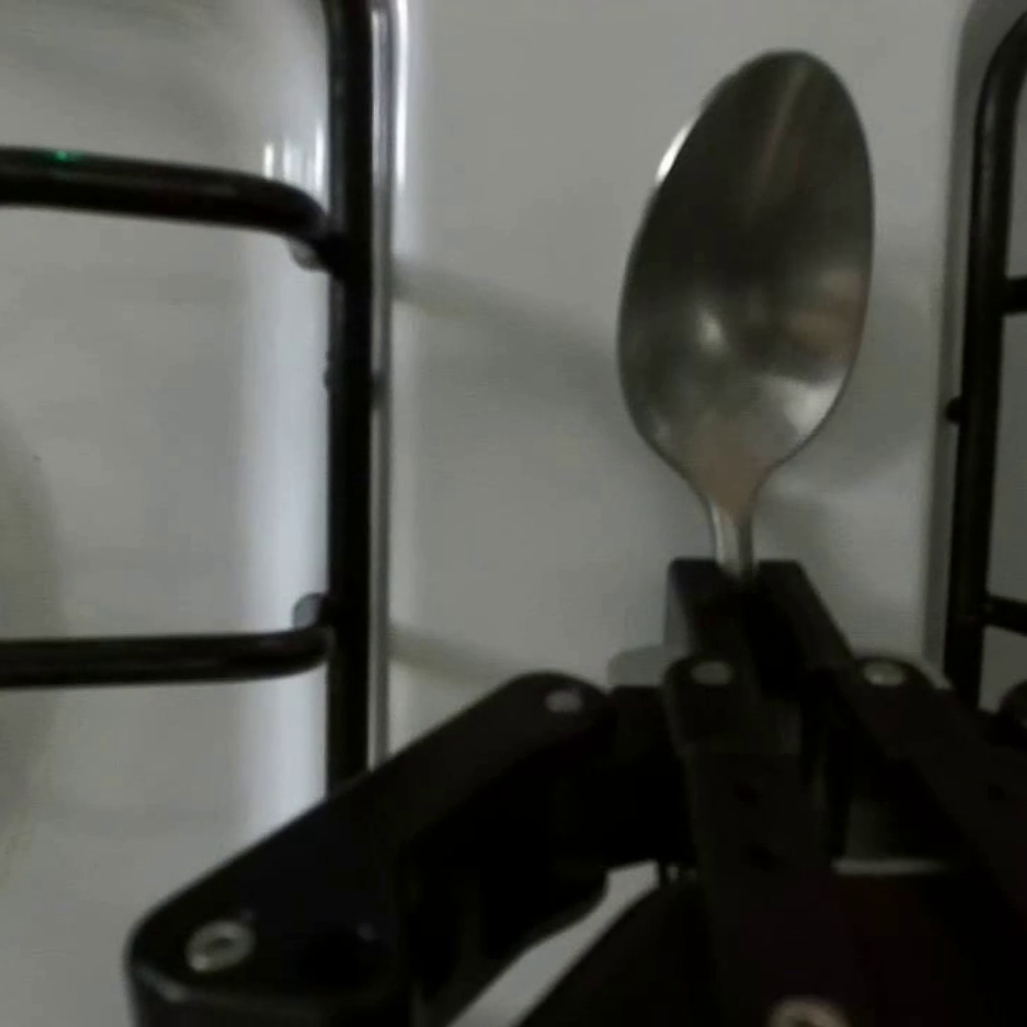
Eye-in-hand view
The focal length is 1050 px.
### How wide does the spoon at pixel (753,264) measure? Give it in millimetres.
38 millimetres

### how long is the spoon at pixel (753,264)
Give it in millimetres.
64 millimetres

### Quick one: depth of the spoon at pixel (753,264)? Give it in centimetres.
16 centimetres

